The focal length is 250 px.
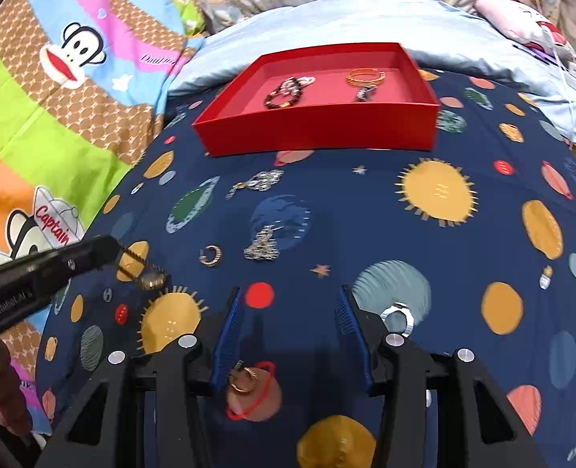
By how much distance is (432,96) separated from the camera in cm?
16.5

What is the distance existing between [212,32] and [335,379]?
1319 millimetres

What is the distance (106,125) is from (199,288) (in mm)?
449

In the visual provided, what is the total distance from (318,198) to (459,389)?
0.167 m

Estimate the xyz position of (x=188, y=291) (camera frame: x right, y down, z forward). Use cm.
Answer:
(-7.8, 4.5, 18.0)

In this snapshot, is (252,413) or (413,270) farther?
(413,270)

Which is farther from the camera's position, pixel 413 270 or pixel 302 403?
pixel 413 270

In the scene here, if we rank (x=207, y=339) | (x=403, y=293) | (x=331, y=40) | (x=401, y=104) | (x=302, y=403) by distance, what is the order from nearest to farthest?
(x=207, y=339) < (x=302, y=403) < (x=403, y=293) < (x=401, y=104) < (x=331, y=40)

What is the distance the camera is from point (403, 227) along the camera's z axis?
6.43 inches

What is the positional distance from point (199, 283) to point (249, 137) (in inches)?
5.86

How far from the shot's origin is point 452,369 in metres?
0.060

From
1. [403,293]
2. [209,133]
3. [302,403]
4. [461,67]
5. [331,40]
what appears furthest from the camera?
[331,40]

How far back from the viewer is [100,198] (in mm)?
348

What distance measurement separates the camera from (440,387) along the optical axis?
0.202ft

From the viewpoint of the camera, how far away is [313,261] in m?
0.169

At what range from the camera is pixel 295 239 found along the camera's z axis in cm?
18.2

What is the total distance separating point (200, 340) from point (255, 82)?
39.0 cm

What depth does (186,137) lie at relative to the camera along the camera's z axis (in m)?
0.333

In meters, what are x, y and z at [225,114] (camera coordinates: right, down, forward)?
(-0.080, -0.153, 0.285)

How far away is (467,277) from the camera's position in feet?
0.425

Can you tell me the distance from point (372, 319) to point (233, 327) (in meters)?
0.057

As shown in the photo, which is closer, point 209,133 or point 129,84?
point 209,133

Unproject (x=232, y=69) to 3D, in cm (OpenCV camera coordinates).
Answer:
(-11.0, -32.5, 40.2)
